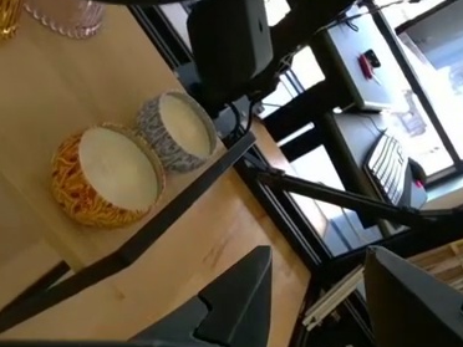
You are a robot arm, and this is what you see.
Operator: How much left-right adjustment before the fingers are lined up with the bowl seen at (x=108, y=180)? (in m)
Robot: left: 0.106
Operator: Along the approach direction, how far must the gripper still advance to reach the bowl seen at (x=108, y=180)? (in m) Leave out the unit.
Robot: 0.116
